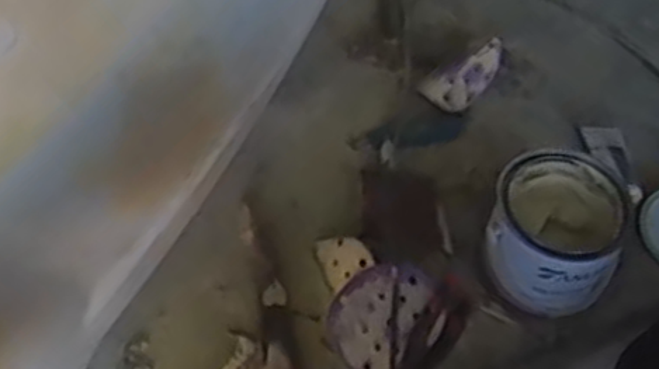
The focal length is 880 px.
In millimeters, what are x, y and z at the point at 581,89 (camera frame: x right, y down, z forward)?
(350, -133, 1248)

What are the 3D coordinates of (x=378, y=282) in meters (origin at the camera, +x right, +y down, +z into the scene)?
(0.056, 0.112, 1.009)

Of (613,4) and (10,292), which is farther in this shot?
(613,4)

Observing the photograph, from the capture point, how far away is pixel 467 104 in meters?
1.20

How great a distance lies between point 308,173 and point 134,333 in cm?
29.4

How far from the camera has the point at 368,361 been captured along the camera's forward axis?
966 millimetres

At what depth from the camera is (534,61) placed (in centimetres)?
127.3

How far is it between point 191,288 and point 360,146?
30.1cm

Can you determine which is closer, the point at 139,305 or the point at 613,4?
the point at 139,305

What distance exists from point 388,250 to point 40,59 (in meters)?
0.70

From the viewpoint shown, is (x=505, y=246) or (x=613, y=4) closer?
(x=505, y=246)

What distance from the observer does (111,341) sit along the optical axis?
3.294 ft

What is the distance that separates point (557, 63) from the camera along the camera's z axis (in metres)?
1.27

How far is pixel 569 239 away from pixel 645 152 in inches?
8.03

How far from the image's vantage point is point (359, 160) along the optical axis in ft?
3.82

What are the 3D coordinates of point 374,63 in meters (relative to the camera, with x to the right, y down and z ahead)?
(0.063, -0.169, 1.244)

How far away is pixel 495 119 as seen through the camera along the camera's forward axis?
118.8 cm

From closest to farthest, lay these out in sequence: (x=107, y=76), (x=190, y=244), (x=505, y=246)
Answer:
(x=107, y=76)
(x=505, y=246)
(x=190, y=244)

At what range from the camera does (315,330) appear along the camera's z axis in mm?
1034

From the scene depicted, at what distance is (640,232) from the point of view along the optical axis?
111.4 centimetres

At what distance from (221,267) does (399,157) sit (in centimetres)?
27.1

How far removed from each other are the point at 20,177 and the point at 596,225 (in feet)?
2.48

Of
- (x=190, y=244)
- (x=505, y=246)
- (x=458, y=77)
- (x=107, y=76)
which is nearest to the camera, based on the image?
(x=107, y=76)
